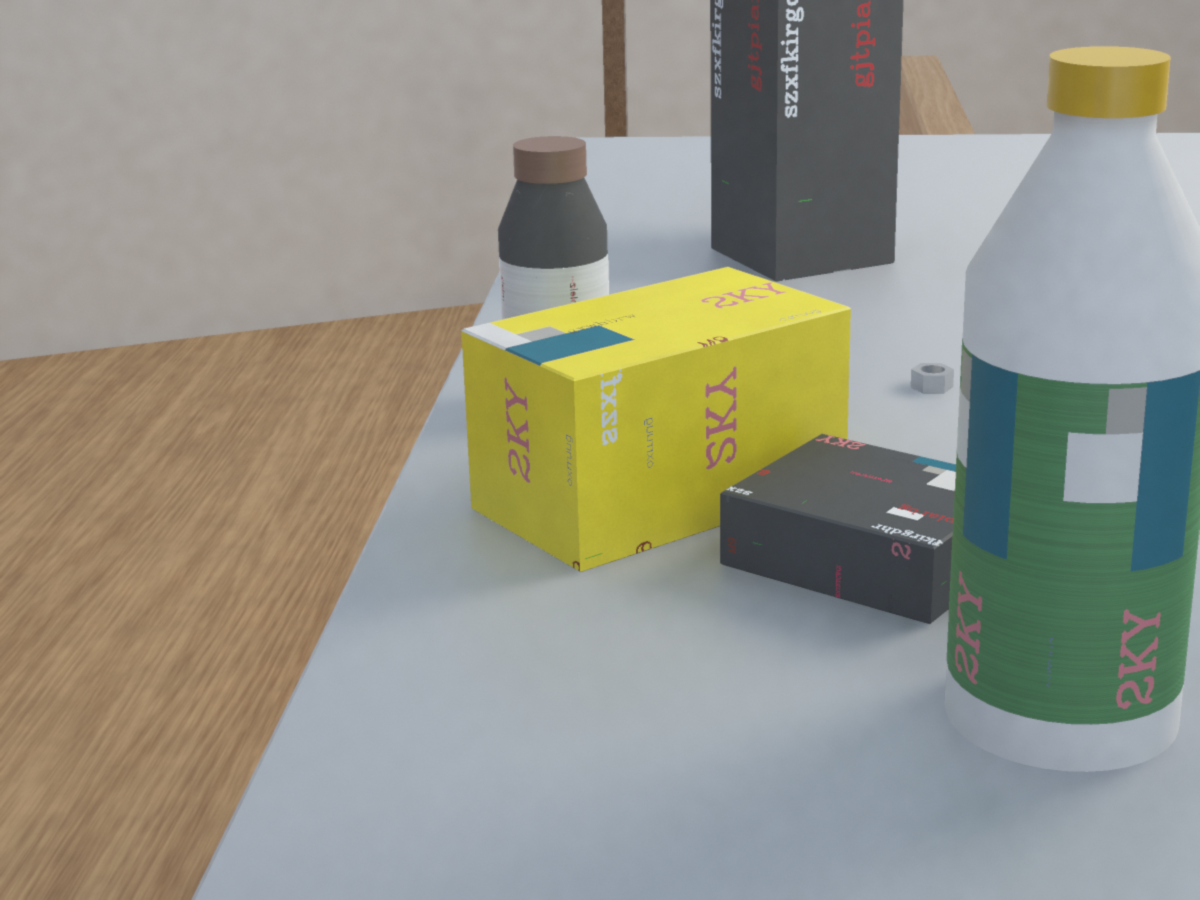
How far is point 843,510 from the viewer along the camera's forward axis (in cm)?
61.5

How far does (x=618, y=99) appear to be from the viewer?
8.901ft

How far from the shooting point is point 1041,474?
19.08 inches

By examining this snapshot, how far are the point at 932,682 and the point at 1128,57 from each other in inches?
7.75

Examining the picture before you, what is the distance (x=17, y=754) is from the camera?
2060mm

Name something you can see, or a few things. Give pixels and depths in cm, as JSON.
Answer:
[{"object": "nut", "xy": [932, 378], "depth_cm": 79.6}]

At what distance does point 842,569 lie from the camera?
611 millimetres

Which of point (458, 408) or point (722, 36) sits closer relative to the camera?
point (458, 408)

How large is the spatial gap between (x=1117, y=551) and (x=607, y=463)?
0.20m

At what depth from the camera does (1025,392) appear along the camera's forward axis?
18.90 inches

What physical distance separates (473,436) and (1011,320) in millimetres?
255

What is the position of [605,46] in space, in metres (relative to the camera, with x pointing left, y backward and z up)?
(-0.008, -2.686, 0.588)

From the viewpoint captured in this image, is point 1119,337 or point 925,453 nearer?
point 1119,337

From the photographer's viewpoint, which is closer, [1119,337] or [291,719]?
[1119,337]

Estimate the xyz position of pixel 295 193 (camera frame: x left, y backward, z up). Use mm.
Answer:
(566, -3426, 477)

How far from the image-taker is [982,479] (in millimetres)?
500

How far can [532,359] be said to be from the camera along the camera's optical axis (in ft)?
2.08

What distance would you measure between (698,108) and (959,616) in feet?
10.43
